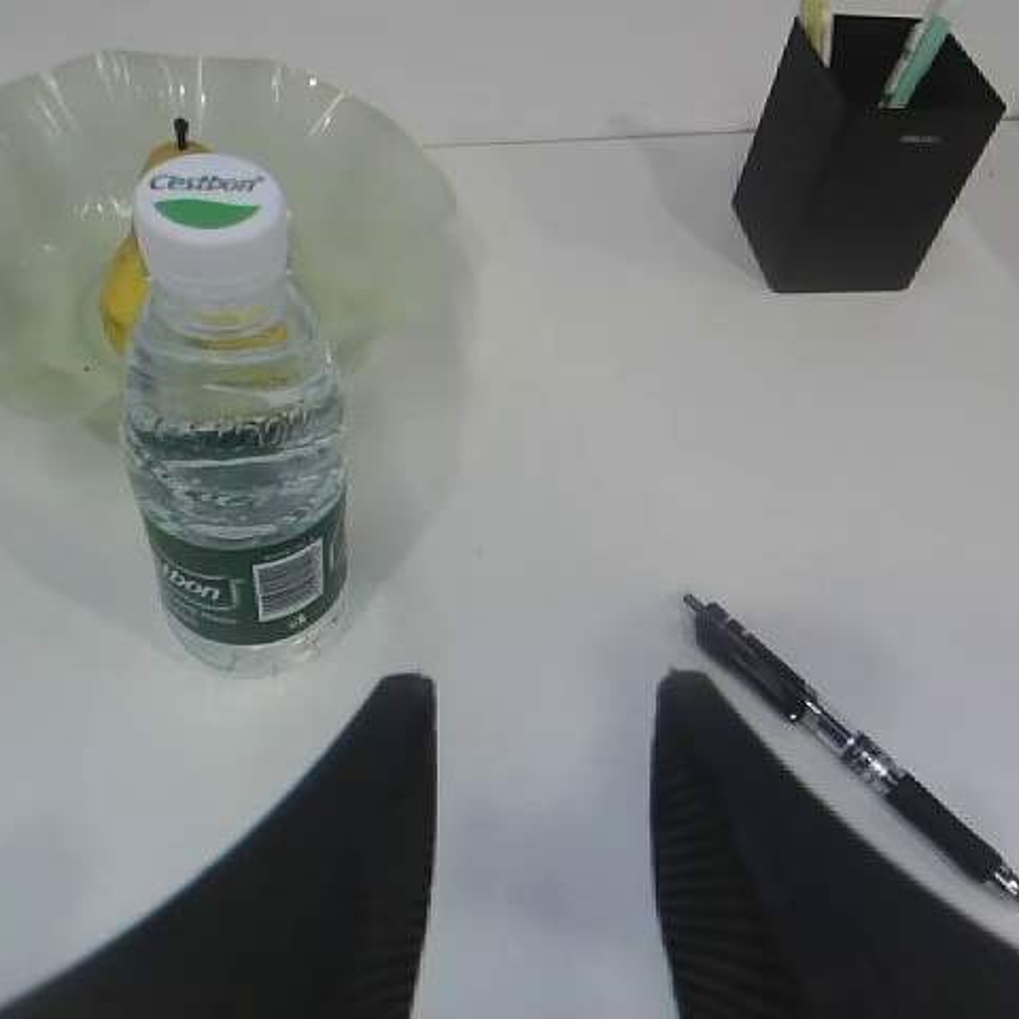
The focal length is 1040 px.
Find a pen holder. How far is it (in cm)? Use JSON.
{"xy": [848, 192], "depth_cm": 46.1}
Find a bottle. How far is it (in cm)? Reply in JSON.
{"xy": [234, 398], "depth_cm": 25.3}
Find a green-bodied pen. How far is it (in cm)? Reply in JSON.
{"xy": [928, 37], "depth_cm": 47.3}
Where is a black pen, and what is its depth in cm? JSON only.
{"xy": [720, 635], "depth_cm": 37.3}
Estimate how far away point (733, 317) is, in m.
0.49
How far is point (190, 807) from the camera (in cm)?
32.1
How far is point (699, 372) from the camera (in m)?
0.47
